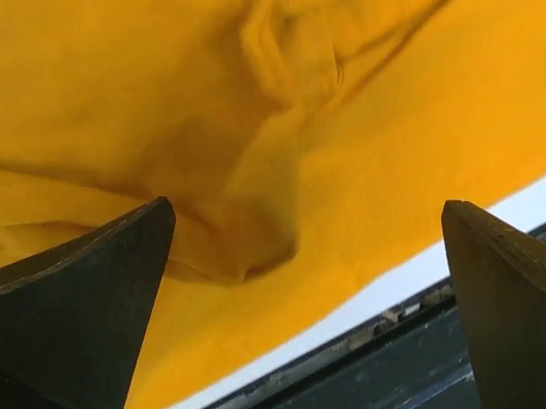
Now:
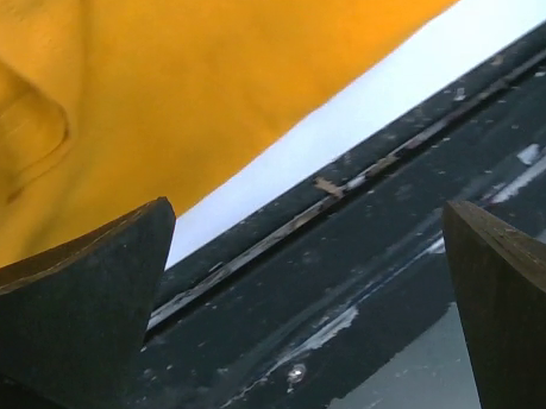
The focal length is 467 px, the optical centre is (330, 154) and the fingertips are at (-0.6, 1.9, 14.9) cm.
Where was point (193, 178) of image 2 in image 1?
[285, 324]
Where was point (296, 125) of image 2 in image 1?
[379, 278]
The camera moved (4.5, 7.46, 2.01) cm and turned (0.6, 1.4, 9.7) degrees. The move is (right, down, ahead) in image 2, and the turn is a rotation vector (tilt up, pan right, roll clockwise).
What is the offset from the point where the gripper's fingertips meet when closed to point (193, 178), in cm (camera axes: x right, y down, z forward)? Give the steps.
Match in image 1: (285, 324)
Lens distortion: small
With the camera's turn undone = (285, 324) rotated by (-0.6, -1.4, -9.7) degrees = (303, 336)
Disparity in y = 336 − 178 = 158 px
Pixels from centre = 336 − 154 = 182 px
Depth = (focal length × move down − pixels from centre × move ahead) / disparity = (467 × 7.46 − 182 × 2.01) / 158 = (3483.82 − 365.82) / 158 = 3118 / 158 = 19.7 cm
Right of the camera = (x − centre x) × depth / focal length = (193 − 330) × 19.7 / 467 = -5.8 cm
Down from the camera = (y − centre y) × depth / focal length = (178 − 154) × 19.7 / 467 = 1.0 cm
From the fingertips = (right, down, depth) − fingertips = (-5.8, 1.0, 19.7) − (-0.6, 1.9, 14.9) = (-5.2, -0.9, 4.8) cm
Is that point where the fingertips would close? no
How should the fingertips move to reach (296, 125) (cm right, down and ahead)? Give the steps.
Match in image 1: (379, 278)
Lens distortion: small
With the camera's turn undone = (379, 278) rotated by (-0.6, -1.4, -9.7) degrees = (388, 274)
Disparity in y = 274 − 125 = 149 px
Pixels from centre = 274 − 154 = 120 px
Depth = (focal length × move down − pixels from centre × move ahead) / disparity = (467 × 7.46 − 120 × 2.01) / 149 = (3483.82 − 241.2) / 149 = 3242.62 / 149 = 21.8 cm
Right of the camera = (x − centre x) × depth / focal length = (296 − 330) × 21.8 / 467 = -1.6 cm
Down from the camera = (y − centre y) × depth / focal length = (125 − 154) × 21.8 / 467 = -1.4 cm
From the fingertips = (right, down, depth) − fingertips = (-1.6, -1.4, 21.8) − (-0.6, 1.9, 14.9) = (-1.0, -3.3, 6.9) cm
Is that point where the fingertips would close? no
